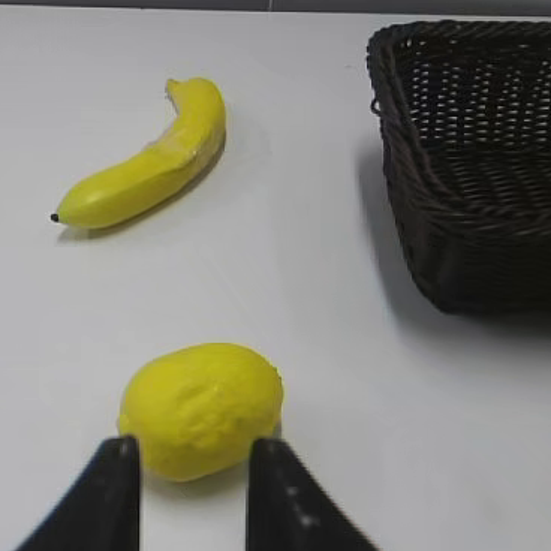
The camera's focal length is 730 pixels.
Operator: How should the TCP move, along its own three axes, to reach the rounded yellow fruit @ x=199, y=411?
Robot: 0.005 metres to the right / 0.097 metres down / 0.201 metres forward
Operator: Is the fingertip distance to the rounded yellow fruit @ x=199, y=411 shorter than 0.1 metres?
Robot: No
